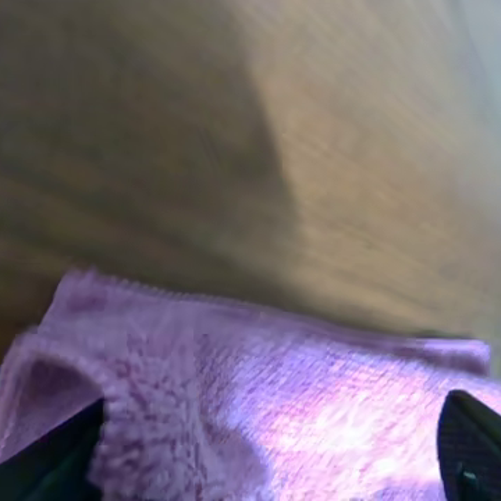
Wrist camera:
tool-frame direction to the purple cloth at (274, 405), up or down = down
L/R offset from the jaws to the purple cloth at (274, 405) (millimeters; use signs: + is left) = 3
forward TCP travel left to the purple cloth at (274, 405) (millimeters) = 32
